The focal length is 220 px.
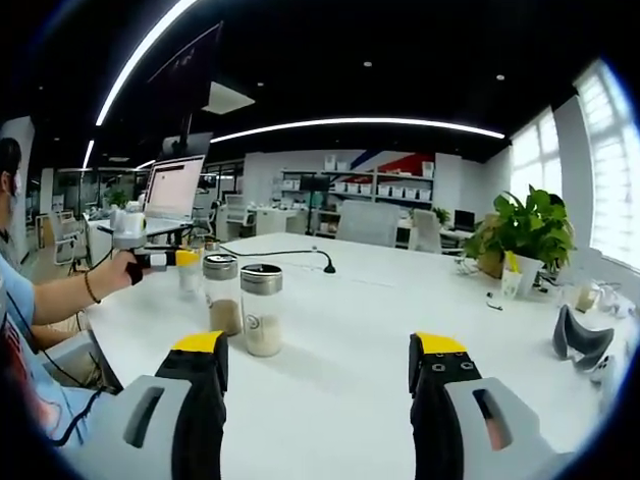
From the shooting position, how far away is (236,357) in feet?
0.833

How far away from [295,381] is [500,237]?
0.777 meters

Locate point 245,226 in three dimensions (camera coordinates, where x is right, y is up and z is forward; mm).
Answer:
(-1380, 243, 3804)

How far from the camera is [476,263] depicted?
90.5 centimetres

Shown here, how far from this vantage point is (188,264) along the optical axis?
1.121ft

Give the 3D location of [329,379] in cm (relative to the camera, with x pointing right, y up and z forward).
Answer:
(1.2, -17.8, 23.3)

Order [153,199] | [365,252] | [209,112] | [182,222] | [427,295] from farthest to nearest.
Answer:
[209,112] > [365,252] > [153,199] > [182,222] > [427,295]

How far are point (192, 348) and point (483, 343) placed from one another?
438mm

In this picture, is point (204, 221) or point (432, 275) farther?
point (204, 221)

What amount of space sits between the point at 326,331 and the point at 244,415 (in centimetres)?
21.2

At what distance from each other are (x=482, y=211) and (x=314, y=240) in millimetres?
4798

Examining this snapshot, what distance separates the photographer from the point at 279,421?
160 mm

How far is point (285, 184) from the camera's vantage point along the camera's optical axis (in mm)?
5448

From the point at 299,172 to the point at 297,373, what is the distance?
5491mm

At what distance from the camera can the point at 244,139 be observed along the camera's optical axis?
529.2 cm

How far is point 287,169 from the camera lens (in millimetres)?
5449

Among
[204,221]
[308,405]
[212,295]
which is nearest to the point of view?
[308,405]

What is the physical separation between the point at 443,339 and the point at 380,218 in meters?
1.536

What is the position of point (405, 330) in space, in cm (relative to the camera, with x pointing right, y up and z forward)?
(15.8, -16.9, 35.3)

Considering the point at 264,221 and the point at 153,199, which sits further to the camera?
the point at 264,221

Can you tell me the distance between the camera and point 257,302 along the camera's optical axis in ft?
0.824

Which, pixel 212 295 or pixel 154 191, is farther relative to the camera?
pixel 154 191

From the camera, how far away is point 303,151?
5392mm
